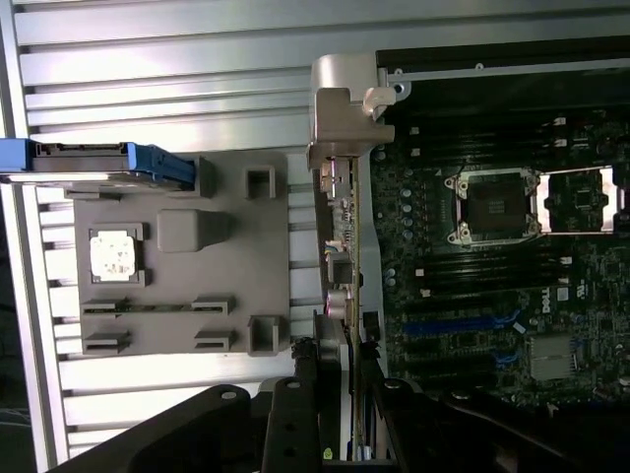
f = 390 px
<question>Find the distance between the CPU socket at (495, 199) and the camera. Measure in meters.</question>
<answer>Its depth is about 0.386m.</answer>
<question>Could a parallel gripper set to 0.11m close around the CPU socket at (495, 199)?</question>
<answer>Yep.</answer>
